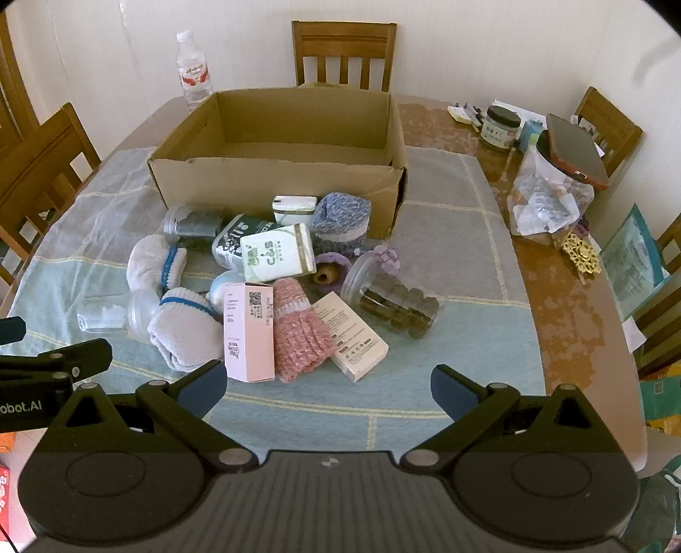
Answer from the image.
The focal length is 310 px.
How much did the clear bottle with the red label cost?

Can't tell from the photo.

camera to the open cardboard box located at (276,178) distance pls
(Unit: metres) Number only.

0.305

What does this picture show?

A robot's view of a table with a cloth on it, where rolled cloths, jars and small boxes are piled in front of an open cardboard box, with wooden chairs around.

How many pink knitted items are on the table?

There is one pink knitted item on the table.

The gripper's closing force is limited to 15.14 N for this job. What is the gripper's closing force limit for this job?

15.14 N

